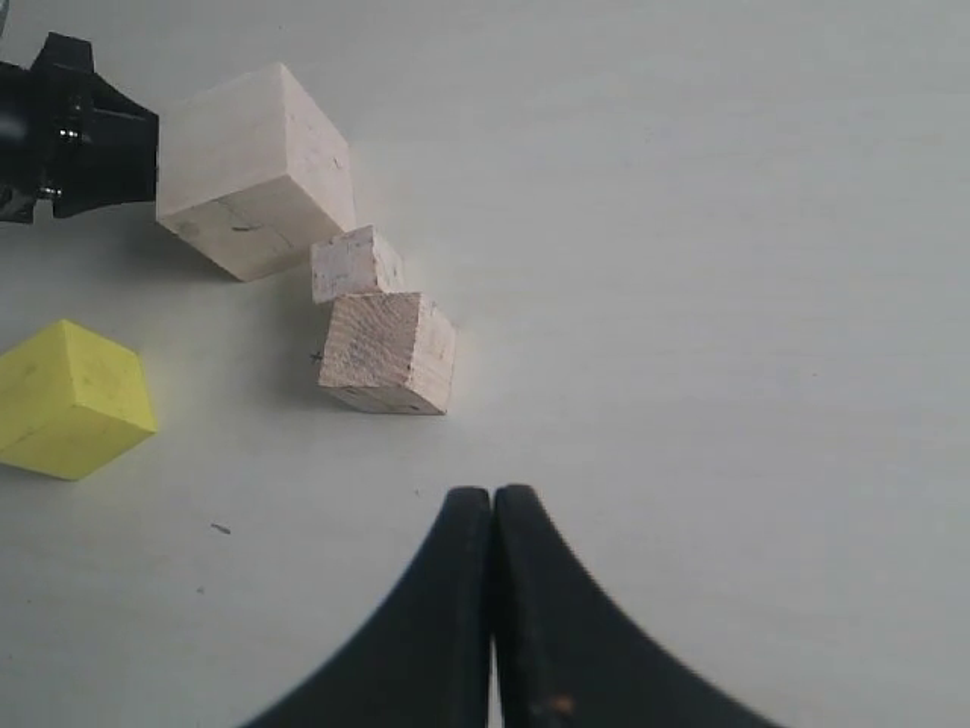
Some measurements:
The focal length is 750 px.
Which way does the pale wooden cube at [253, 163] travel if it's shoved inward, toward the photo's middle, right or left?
right
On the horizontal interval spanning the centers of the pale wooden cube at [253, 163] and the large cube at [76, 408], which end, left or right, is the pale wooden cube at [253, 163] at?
right
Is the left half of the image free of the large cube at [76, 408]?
no
